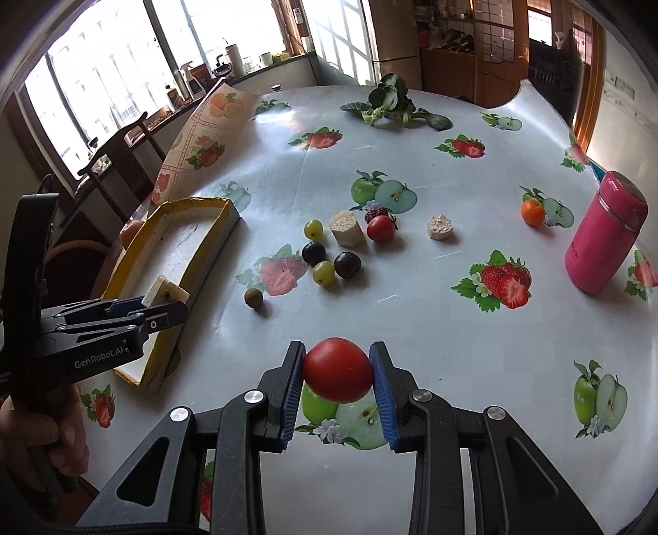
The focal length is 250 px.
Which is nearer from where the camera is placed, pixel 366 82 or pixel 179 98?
pixel 179 98

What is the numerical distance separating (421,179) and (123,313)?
39.4 cm

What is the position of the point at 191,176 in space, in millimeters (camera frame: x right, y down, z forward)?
(-312, -232, 449)

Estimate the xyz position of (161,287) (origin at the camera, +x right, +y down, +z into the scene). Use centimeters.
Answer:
(-14.0, 0.3, 16.9)

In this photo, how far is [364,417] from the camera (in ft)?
0.613

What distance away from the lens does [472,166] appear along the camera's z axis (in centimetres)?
32.5

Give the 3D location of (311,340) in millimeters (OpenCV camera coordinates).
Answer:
(-24, 55, 242)

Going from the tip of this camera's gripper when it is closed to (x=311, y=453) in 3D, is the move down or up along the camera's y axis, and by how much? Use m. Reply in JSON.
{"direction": "down", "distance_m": 0.104}

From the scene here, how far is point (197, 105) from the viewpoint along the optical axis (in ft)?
3.273

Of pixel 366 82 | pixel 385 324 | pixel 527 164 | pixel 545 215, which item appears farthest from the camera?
pixel 366 82

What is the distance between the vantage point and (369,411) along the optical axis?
7.46 inches

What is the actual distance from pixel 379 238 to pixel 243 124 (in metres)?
0.445

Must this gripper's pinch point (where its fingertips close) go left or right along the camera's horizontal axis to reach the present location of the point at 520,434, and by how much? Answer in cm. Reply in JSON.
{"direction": "right", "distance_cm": 5.3}

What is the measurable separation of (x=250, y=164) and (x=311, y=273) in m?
0.273

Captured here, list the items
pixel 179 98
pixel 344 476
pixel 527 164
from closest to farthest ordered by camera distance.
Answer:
pixel 344 476
pixel 527 164
pixel 179 98

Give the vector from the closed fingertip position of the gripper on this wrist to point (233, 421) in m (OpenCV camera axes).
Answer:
(-0.031, 0.004, -0.068)

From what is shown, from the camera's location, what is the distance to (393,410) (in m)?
0.070

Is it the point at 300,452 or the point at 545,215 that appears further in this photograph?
the point at 545,215

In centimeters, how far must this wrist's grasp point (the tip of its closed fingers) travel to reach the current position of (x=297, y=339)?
12.4

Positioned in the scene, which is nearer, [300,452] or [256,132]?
[300,452]

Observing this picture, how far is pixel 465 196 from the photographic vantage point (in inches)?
11.90

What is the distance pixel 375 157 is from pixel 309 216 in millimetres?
147

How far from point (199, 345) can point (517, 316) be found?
0.347 meters

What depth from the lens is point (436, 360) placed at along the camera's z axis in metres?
0.202

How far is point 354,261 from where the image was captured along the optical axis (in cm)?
26.2

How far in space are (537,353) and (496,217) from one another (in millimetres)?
183

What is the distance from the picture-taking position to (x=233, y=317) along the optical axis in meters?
0.276
